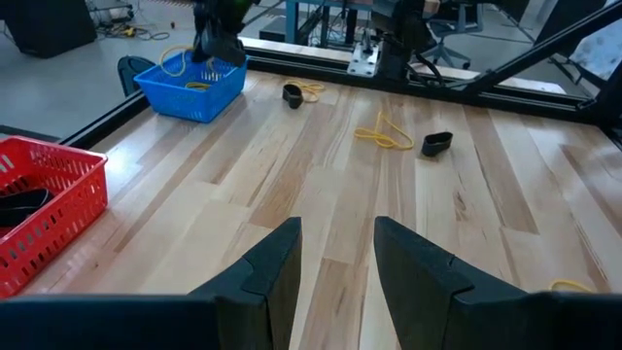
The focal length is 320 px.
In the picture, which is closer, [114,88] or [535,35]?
[114,88]

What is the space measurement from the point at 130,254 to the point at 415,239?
280 mm

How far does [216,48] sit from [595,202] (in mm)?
499

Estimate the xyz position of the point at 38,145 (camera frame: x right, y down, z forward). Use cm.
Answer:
(-26.9, -3.2, 30.5)

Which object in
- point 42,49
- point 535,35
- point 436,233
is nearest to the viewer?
point 436,233

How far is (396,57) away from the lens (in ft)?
1.813

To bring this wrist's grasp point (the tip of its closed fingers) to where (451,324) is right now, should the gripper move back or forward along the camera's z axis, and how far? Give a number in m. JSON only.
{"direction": "back", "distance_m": 0.050}

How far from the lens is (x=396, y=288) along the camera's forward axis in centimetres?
8.6

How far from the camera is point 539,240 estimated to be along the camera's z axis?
1.071 feet

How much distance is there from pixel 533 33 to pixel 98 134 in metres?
4.794

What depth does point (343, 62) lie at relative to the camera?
0.630 meters

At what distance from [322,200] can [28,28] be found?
345.7cm

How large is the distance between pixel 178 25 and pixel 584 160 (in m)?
4.009

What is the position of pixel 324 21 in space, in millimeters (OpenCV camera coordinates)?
(86, -1215, 2446)

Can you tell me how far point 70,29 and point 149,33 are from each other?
70.9 cm

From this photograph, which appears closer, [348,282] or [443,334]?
[443,334]

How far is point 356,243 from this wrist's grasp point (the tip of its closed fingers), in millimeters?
207

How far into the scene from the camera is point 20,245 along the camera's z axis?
0.234 meters

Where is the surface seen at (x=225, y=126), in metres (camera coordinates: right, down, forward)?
(-0.126, -0.073, 0.456)

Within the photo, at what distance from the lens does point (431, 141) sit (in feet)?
1.437

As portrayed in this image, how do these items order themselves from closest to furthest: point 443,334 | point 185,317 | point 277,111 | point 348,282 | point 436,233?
point 185,317 < point 443,334 < point 348,282 < point 436,233 < point 277,111

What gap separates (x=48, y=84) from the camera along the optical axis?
92.01 inches

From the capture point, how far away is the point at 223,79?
453 mm

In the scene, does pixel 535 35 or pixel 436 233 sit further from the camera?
pixel 535 35

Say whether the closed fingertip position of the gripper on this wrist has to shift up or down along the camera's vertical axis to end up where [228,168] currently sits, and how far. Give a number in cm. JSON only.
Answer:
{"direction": "up", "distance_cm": 3.0}

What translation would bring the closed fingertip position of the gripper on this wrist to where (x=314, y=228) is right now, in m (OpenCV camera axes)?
(-0.009, 0.033, 0.210)

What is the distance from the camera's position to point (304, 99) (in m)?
0.537
